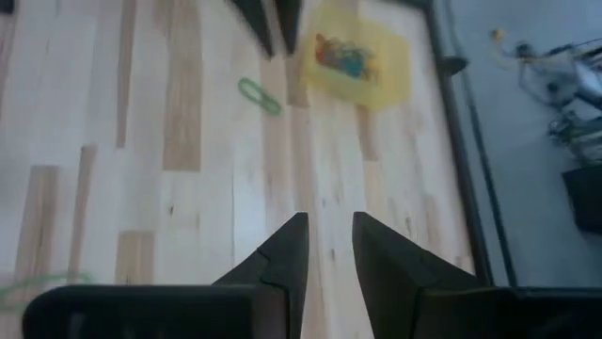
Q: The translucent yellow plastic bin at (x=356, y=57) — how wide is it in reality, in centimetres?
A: about 19.2 centimetres
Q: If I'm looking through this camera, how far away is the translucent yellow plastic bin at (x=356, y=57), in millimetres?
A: about 575 millimetres
